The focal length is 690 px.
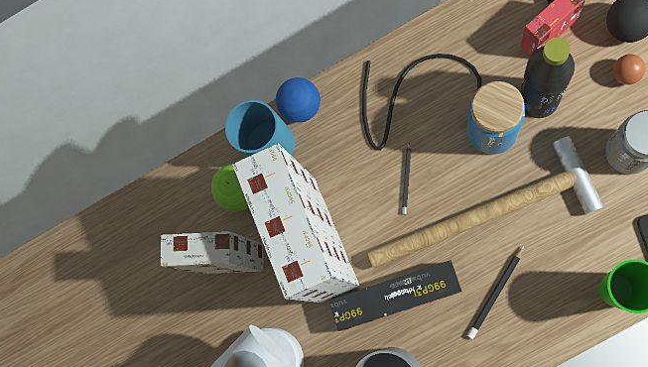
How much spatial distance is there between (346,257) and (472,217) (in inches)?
7.43

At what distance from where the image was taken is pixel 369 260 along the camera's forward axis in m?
0.997

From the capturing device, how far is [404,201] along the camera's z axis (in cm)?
99.7

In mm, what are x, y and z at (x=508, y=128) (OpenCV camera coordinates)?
(236, -70, 872)

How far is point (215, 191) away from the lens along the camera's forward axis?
1.000 metres

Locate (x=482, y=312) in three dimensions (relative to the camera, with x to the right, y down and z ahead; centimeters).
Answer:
(22.1, 18.0, 94.3)

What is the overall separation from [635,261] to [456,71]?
0.377 meters

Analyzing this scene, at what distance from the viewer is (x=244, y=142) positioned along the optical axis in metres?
1.046

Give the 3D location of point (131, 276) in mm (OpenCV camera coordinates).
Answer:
(-296, 143, 1063)

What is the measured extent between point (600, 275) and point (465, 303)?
189 mm

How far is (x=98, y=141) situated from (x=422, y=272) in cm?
81.8

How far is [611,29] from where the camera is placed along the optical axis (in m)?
0.955

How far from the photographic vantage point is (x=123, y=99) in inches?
53.10

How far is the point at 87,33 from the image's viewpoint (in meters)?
1.115

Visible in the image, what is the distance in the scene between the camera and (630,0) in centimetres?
93.3

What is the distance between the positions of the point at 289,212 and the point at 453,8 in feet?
1.482

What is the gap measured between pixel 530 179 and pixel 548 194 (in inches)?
1.56

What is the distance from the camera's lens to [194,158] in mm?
1080
